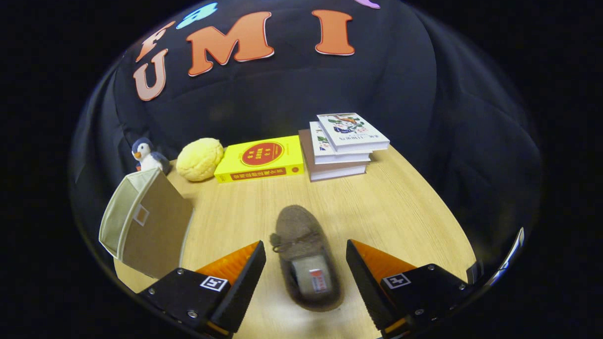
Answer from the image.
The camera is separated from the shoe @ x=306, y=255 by 198 mm.
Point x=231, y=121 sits 612 mm from the camera.
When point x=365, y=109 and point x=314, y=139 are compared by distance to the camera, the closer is point x=314, y=139.
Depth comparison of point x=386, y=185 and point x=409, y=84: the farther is point x=409, y=84.
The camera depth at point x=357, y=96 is 592 mm.
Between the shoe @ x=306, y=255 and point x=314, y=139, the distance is 368 mm.
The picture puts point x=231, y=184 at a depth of 434 mm.
